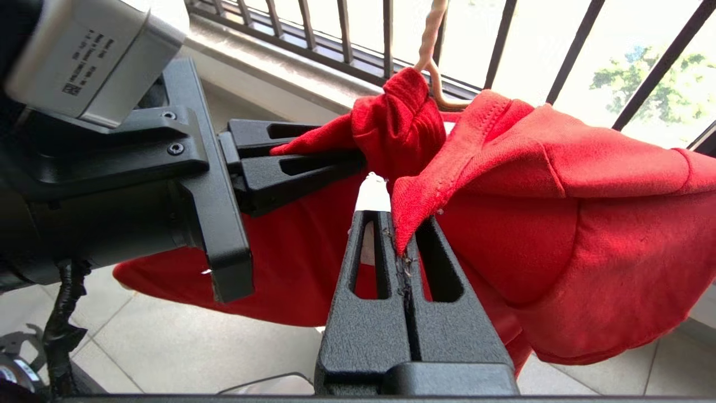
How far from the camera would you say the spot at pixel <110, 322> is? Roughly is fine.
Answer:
108 centimeters
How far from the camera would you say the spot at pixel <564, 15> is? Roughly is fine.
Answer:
64 centimeters
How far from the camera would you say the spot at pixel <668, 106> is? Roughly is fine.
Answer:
66 centimeters
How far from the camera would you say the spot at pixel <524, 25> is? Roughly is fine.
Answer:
69 centimeters
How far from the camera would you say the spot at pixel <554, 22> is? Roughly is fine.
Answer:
65 centimeters
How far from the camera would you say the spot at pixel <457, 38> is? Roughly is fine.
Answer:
78 centimeters
